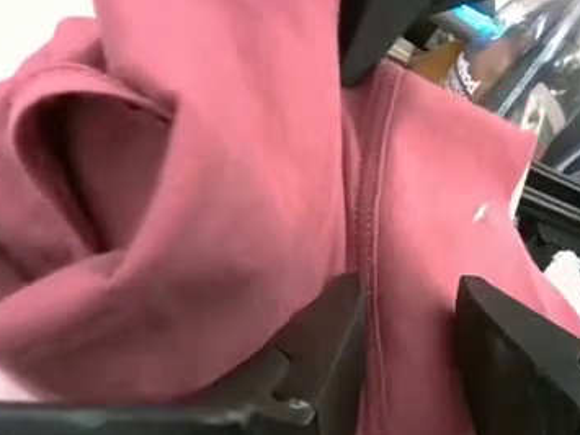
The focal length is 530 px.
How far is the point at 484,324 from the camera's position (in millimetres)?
83

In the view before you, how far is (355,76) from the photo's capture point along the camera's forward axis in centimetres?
12.7

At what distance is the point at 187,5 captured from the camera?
0.325ft

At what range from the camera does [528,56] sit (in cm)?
33.1

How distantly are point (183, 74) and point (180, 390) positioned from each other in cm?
6.0

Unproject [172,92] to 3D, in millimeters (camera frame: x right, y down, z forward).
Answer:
(-20, -22, 94)

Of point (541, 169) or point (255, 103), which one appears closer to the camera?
point (255, 103)

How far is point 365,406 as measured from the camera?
0.103 metres

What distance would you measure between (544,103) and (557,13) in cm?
6.6

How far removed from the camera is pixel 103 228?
106mm

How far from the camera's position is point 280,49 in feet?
0.348

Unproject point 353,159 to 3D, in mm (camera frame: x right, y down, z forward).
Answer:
(15, -13, 121)

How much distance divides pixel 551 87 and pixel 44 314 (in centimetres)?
34.4

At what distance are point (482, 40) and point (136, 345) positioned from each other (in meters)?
0.327

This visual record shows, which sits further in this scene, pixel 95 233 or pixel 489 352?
pixel 95 233

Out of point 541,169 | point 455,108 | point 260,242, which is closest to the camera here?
point 260,242

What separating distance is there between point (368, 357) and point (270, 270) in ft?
0.088

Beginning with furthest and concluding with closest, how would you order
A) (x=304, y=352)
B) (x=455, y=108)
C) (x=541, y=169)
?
(x=541, y=169)
(x=455, y=108)
(x=304, y=352)

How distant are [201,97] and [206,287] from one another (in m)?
0.034

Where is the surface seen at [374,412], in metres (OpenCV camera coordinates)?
(0.017, 0.038, 0.102)

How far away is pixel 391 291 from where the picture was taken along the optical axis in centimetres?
10.9

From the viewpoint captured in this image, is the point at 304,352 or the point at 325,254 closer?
the point at 304,352

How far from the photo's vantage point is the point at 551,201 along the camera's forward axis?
492 millimetres
